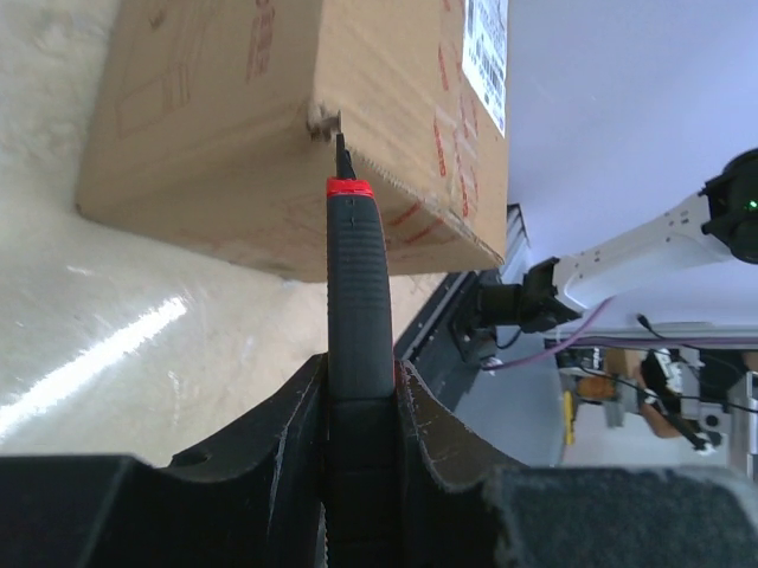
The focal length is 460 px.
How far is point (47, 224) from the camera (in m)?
0.246
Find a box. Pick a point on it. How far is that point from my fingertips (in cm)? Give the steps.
Where the fingertips would meet: pixel (360, 364), depth ≈ 14.8 cm
Box: pixel (209, 159), depth ≈ 19.7 cm
Forward = object depth − fingertip depth = 19.7 − 14.8 = 4.9 cm
Right of the fingertips ≈ -6.8 cm
Down from the fingertips ≈ -8.0 cm
Distance = √(forward² + right² + down²) = √(4.9² + (-6.8)² + (-8.0)²) = 11.6 cm
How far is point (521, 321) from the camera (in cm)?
64.9
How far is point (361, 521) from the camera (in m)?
0.100
